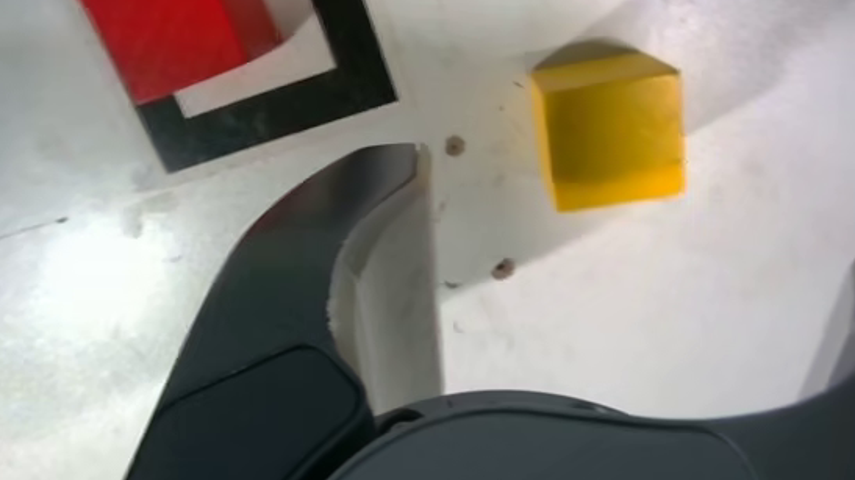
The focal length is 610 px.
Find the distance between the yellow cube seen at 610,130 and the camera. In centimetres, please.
Approximately 18.1 cm.
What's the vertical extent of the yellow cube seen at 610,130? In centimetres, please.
Approximately 4.1 cm.
